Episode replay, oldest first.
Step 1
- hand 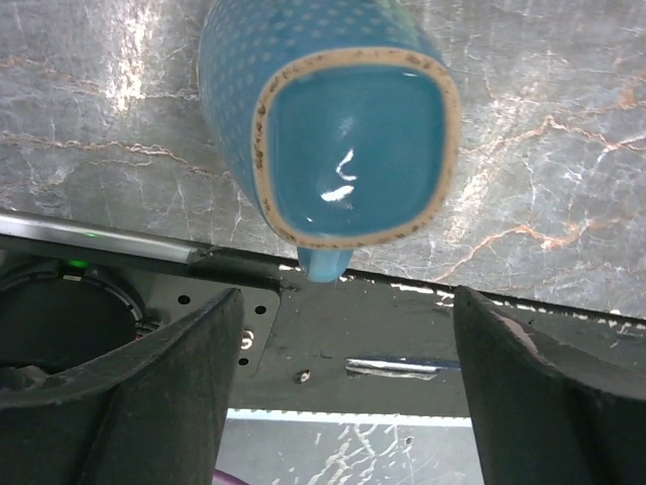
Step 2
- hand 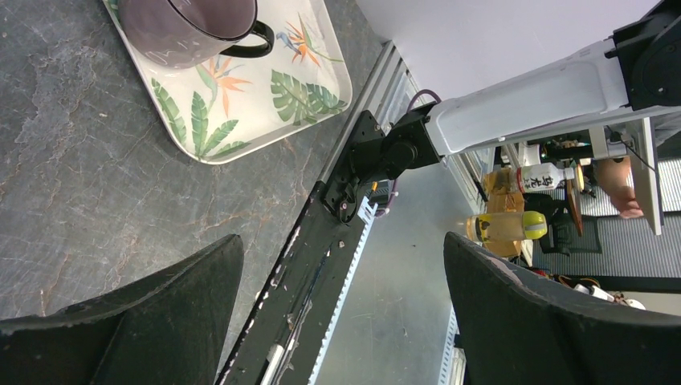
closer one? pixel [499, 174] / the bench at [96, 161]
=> the bench at [96, 161]
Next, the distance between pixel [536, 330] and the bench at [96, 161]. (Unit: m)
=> 0.322 meters
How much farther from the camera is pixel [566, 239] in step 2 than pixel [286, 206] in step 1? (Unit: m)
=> 2.862 meters
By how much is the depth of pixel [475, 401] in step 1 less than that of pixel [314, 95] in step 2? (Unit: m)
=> 0.369 meters
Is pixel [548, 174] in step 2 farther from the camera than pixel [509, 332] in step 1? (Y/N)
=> Y
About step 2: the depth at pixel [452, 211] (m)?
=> 0.823 meters
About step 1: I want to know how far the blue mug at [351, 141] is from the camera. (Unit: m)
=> 0.098 meters
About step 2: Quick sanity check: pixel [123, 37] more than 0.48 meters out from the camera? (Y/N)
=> N
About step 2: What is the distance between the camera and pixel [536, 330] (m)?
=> 0.075 meters
